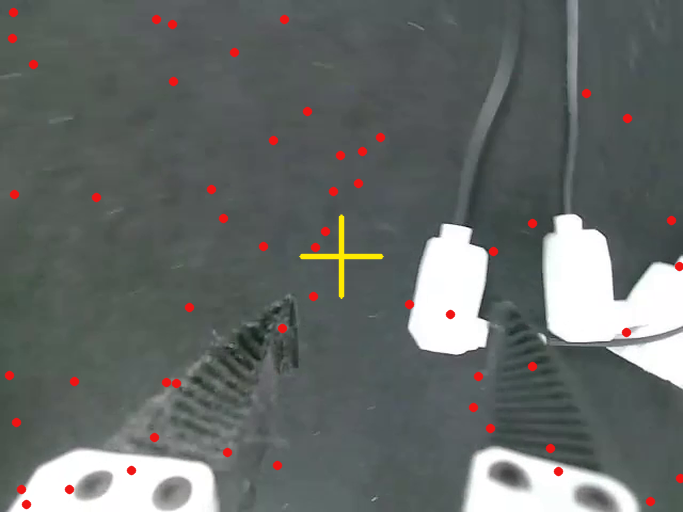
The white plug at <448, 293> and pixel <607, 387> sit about 11.1 cm from each other.
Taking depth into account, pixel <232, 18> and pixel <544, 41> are 14.4 cm apart.
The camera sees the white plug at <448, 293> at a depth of 21.7 cm.
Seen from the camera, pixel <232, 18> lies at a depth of 21.9 cm.
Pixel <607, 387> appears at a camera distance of 25.3 cm.
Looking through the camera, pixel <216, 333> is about 23.8 cm away.
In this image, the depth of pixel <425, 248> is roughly 23.8 cm.
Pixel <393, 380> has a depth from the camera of 24.5 cm.
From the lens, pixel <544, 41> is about 22.7 cm away.
